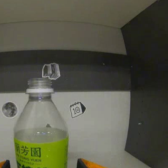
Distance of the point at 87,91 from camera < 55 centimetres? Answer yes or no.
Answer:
yes
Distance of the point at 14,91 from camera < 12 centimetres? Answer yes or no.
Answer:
no
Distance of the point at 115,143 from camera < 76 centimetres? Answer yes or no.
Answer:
yes
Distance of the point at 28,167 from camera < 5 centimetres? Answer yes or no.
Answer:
no
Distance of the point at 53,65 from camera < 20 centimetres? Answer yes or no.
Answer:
no
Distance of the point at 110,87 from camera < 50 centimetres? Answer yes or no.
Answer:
yes
